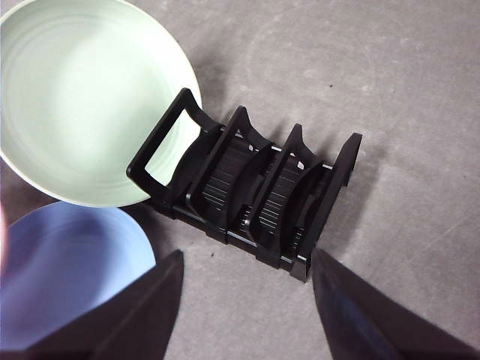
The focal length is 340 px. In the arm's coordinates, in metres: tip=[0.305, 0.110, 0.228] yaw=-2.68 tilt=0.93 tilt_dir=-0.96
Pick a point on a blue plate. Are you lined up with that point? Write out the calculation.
Blue plate: pixel (73, 255)
Spot straight below the gripper: (290, 333)
Offset right in the image ≈ -0.216 m
Offset up in the image ≈ 0.074 m
Image right, in the arm's axes = (cos(yaw), sin(yaw)) = (cos(-2.68), sin(-2.68)) = (-0.895, -0.445)
Image up, in the arm's axes = (-sin(yaw), cos(yaw)) = (0.445, -0.895)
Move = offset right × image right + offset up × image up = -0.216 × (-0.895, -0.445) + 0.074 × (0.445, -0.895) = (0.226, 0.030) m
Target = tip + move = (0.305, 0.110) + (0.226, 0.030) = (0.531, 0.140) m
Distance to move = √(0.226² + 0.030²) = 0.228 m
Lined up (within 0.02 m)? 0.228 ≥ 0.02, so no
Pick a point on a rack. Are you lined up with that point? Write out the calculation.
Rack: pixel (262, 198)
Spot straight below the gripper: (290, 333)
Offset right in the image ≈ -0.011 m
Offset up in the image ≈ 0.088 m
Image right, in the arm's axes = (cos(yaw), sin(yaw)) = (cos(-2.68), sin(-2.68)) = (-0.895, -0.445)
Image up, in the arm's axes = (-sin(yaw), cos(yaw)) = (0.445, -0.895)
Move = offset right × image right + offset up × image up = -0.011 × (-0.895, -0.445) + 0.088 × (0.445, -0.895) = (0.049, -0.074) m
Target = tip + move = (0.305, 0.110) + (0.049, -0.074) = (0.354, 0.036) m
Distance to move = √(0.049² + (-0.074)²) = 0.089 m
Lined up (within 0.02 m)? 0.089 ≥ 0.02, so no
